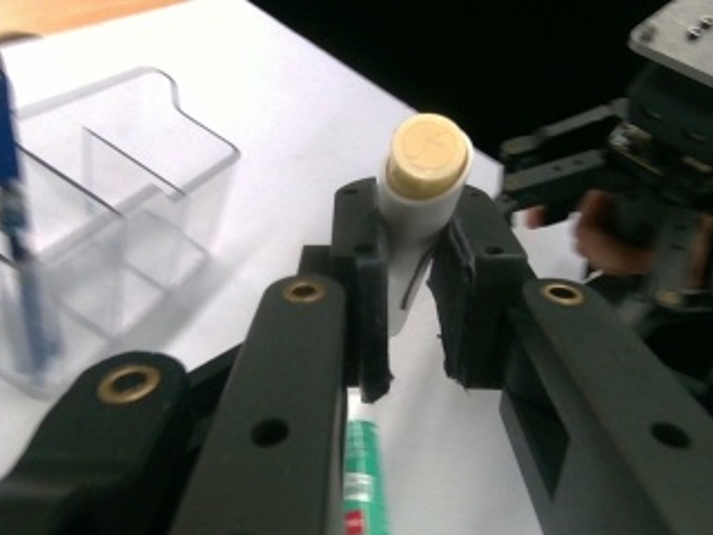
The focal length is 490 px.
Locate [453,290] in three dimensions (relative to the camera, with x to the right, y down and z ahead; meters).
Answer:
(0.019, 0.005, 0.092)

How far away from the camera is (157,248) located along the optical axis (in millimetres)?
235

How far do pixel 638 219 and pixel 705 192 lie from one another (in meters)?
0.035

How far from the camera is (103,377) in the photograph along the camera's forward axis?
0.207 feet

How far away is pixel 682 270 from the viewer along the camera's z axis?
0.618 ft

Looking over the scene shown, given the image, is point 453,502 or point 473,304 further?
point 453,502

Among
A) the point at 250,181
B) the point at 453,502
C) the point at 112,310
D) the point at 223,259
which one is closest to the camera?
the point at 112,310

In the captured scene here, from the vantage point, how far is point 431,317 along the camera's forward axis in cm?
35.5

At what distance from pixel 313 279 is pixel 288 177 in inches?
12.85

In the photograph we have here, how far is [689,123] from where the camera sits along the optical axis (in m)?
0.195

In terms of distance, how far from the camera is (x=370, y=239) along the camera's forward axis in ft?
0.297

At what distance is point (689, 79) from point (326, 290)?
196 mm

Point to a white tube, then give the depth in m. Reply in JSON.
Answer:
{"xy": [415, 212], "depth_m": 0.092}

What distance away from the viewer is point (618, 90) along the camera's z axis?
0.655 meters

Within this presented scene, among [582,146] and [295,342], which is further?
[582,146]

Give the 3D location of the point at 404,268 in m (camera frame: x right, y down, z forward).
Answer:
(0.011, 0.000, 0.109)

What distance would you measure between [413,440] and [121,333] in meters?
0.174

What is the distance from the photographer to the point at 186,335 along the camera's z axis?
0.903ft
